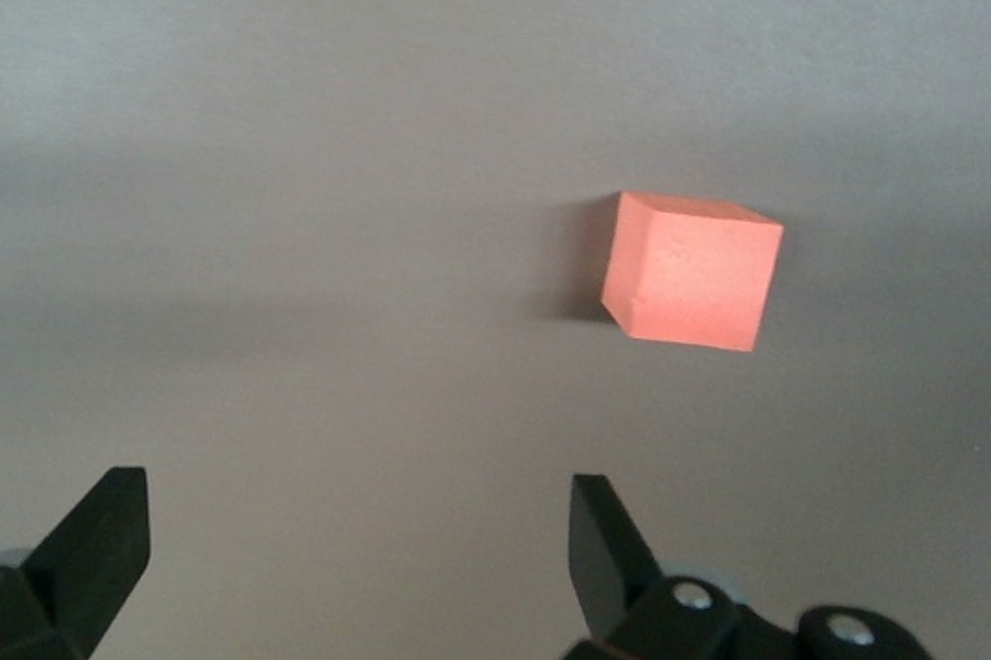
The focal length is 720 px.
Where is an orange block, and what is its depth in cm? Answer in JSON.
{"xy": [688, 276], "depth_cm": 32.6}
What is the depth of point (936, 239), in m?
0.375
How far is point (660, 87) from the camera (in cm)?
36.6
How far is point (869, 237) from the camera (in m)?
0.377
